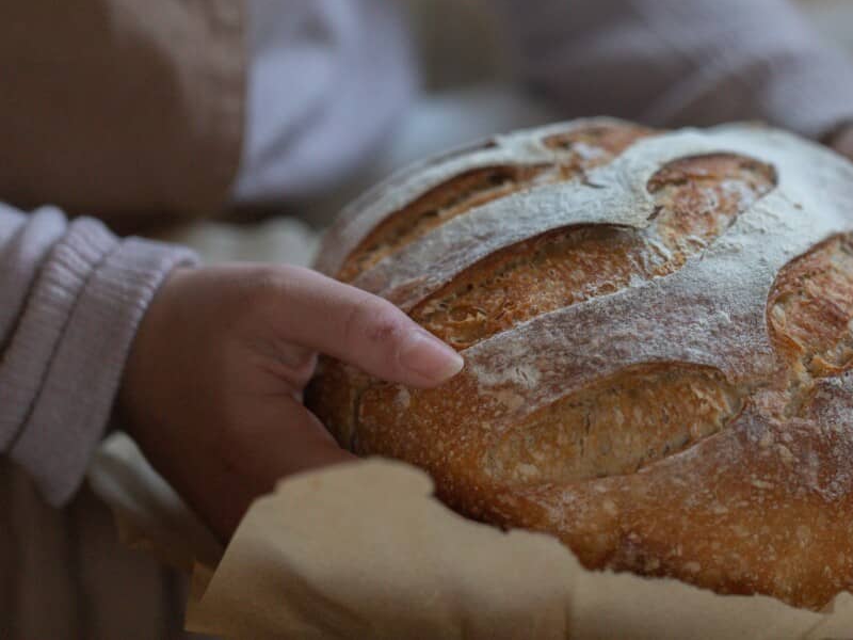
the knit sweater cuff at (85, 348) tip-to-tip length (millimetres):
88
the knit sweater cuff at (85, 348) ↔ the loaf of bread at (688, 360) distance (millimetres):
203
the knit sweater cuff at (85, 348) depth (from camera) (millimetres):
525
